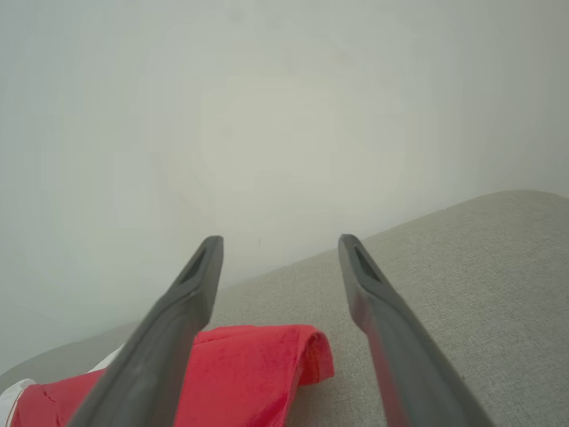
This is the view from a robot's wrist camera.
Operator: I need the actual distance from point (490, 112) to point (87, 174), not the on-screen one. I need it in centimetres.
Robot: 75.2 centimetres.
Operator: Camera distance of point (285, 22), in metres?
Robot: 0.464 metres.
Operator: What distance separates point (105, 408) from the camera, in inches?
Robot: 2.1 inches.
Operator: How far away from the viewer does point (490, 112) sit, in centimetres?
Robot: 49.4 centimetres.
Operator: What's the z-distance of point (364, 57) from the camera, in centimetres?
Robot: 47.6 centimetres.
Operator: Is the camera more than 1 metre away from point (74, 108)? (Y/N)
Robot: N.
